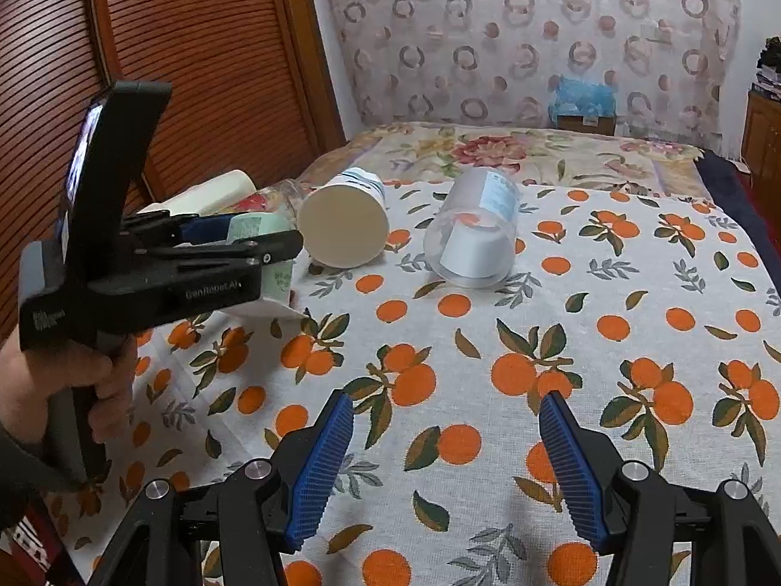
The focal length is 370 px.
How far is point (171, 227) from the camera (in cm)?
18.2
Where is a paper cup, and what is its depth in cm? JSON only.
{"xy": [344, 220], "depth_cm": 26.2}
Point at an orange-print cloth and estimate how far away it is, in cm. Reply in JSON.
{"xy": [446, 559], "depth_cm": 12.6}
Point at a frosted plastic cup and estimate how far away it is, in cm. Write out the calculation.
Pixel: (469, 239)
Endpoints: (431, 223), (515, 231)
Apparent size = √((515 − 431)² + (231 − 223)²) = 84 px
Physical size ≈ 5.3 cm
Depth = focal length × physical size ÷ apparent size = 370 × 5.3 ÷ 84 = 23.3 cm
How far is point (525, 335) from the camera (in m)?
0.211
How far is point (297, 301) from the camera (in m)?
0.264
